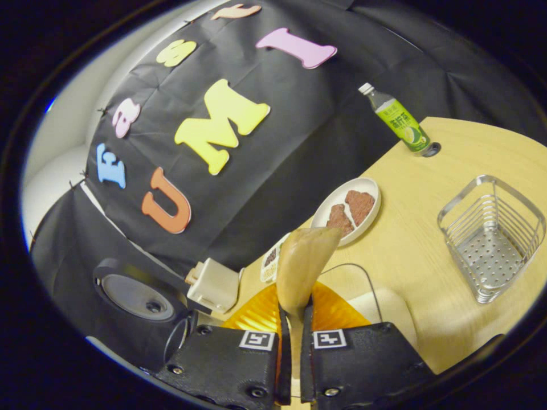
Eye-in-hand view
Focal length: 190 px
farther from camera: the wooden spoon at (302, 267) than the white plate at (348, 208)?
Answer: no
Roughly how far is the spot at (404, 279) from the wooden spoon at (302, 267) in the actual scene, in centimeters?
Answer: The distance is about 20.3 centimeters.
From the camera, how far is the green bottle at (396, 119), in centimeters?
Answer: Around 26.4 centimeters.
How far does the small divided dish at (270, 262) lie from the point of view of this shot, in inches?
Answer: Looks like 21.7 inches.
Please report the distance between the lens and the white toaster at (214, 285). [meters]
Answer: It's about 0.552 meters away.
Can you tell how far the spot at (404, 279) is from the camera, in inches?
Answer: Somewhere near 7.3 inches.
